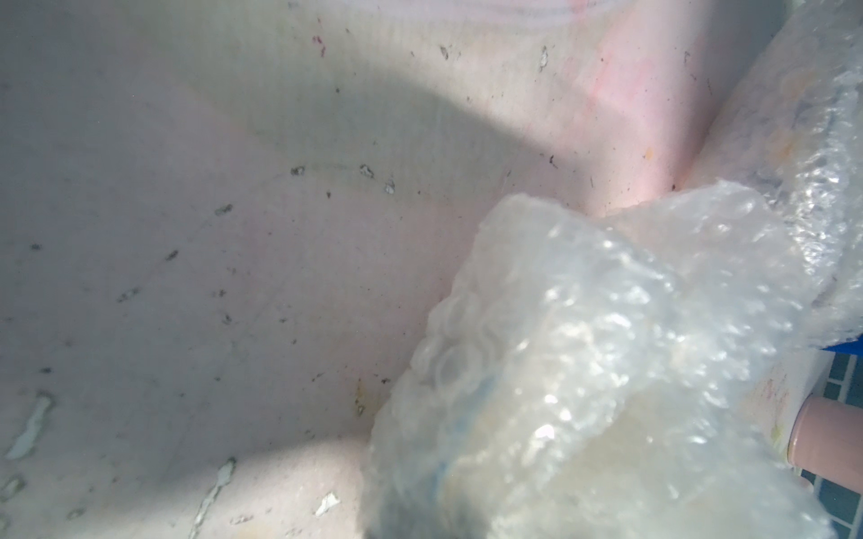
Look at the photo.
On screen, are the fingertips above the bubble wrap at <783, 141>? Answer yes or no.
No.
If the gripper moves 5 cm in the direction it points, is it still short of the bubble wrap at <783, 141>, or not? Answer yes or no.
Yes
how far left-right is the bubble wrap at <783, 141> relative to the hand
Approximately 16.8 cm to the right.
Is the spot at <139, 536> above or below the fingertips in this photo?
The spot at <139, 536> appears below the fingertips in the photo.
